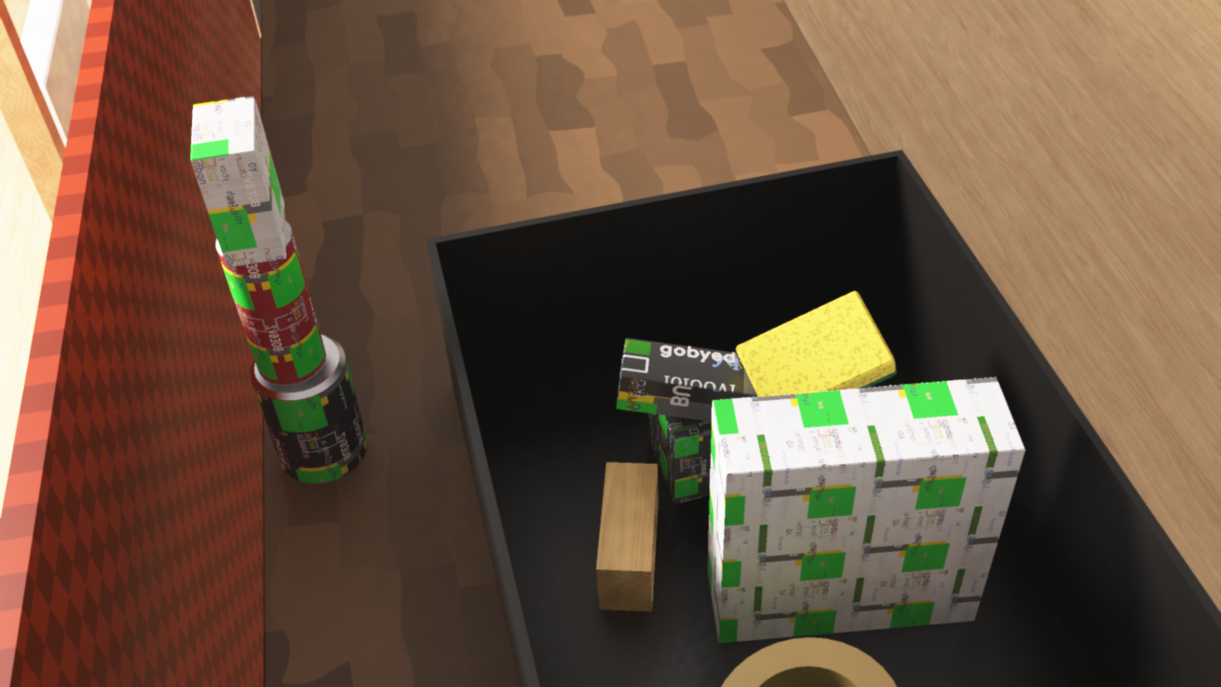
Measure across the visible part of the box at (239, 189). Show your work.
True span ≈ 11.0 cm
Opposite edges: (215, 102), (259, 261)
Apparent span = √((259 − 215)² + (261 − 102)²) = 165 px
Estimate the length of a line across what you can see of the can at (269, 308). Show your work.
True span ≈ 5.2 cm
Opposite edges: (239, 317), (310, 296)
Apparent span = √((310 − 239)² + (317 − 296)²) = 74 px
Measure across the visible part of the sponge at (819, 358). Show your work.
True span ≈ 9.7 cm
Opposite edges: (754, 389), (878, 331)
Apparent span = √((878 − 754)² + (389 − 331)²) = 137 px
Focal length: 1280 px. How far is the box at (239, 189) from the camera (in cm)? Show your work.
Depth = focal length × true span / apparent span = 1280 × 11.0 / 165 = 85.3 cm
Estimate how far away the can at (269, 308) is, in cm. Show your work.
Depth = focal length × true span / apparent span = 1280 × 5.2 / 74 = 89.9 cm
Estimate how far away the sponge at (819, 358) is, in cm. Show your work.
Depth = focal length × true span / apparent span = 1280 × 9.7 / 137 = 90.6 cm
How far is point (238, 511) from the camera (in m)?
1.31
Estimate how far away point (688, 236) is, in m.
1.07
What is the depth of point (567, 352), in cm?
112.7
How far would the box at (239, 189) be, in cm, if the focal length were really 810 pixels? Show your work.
Depth = focal length × true span / apparent span = 810 × 11.0 / 165 = 54.0 cm
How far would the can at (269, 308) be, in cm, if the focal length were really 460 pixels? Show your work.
Depth = focal length × true span / apparent span = 460 × 5.2 / 74 = 32.3 cm
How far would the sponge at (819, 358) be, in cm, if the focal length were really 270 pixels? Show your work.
Depth = focal length × true span / apparent span = 270 × 9.7 / 137 = 19.1 cm
